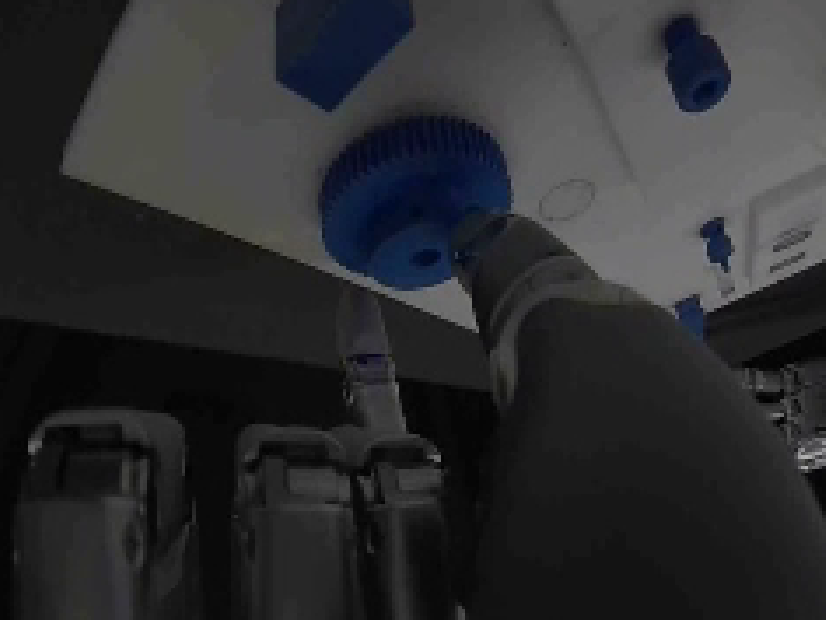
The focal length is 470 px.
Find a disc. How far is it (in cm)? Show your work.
Location: (414, 194)
Opposite edges: (350, 267), (473, 123)
Size in the image = sqrt((473 - 350)**2 + (267 - 123)**2) = 189 px
Physical size ~ 5.1 cm
Distance = focal length * physical size / size in the image = 470 * 5.1 / 189 = 12.7 cm
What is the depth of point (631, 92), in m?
0.105
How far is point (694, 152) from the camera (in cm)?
13.2
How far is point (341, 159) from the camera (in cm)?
11.8
